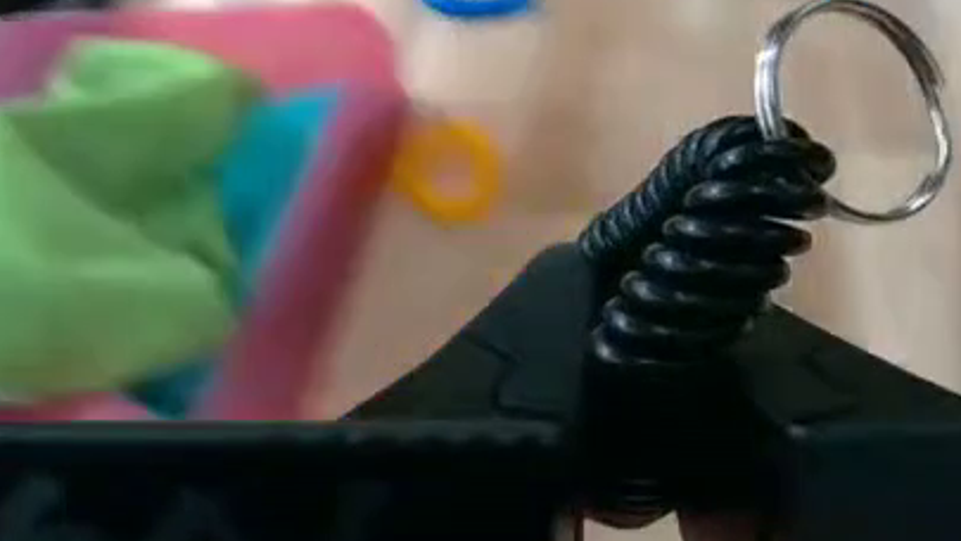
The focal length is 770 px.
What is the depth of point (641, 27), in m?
0.356
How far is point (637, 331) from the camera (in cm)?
7.6
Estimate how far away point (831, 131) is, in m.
0.304
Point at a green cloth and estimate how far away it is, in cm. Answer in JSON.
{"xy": [43, 212], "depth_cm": 24.9}
